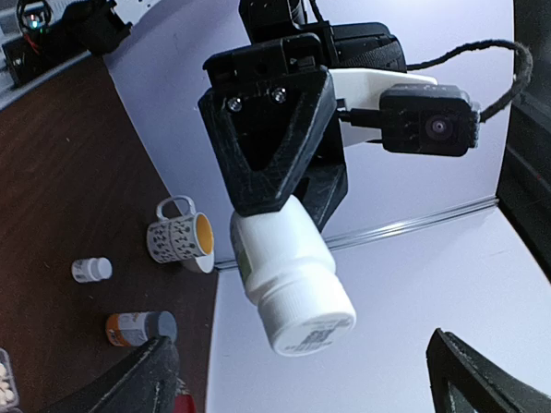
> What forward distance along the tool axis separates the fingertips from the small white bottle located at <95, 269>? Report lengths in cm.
Around 21.7 cm forward.
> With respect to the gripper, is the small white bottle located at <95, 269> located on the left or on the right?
Left.
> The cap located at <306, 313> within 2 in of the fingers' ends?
Yes
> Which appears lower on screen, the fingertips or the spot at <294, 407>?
In the shot, the spot at <294, 407> appears lower than the fingertips.
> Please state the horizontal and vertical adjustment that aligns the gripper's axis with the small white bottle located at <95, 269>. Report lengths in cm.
You'd move 27.6 cm left and 15.4 cm down.
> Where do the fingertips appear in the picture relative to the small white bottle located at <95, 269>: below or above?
In the picture, the fingertips are below the small white bottle located at <95, 269>.
